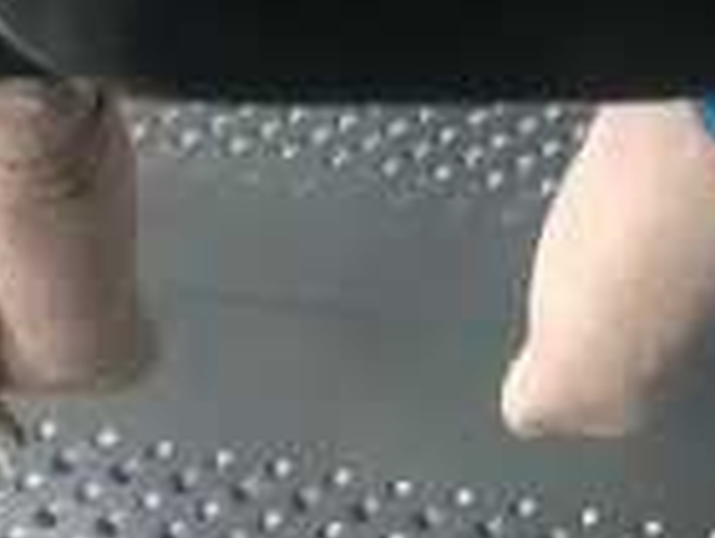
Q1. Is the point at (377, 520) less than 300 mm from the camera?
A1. no

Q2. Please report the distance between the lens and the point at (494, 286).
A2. approximately 564 mm

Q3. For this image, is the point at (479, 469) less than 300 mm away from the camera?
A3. no

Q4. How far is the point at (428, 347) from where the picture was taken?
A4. approximately 545 mm

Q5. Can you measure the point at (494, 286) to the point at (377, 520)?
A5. approximately 107 mm

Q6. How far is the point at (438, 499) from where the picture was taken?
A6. approximately 507 mm

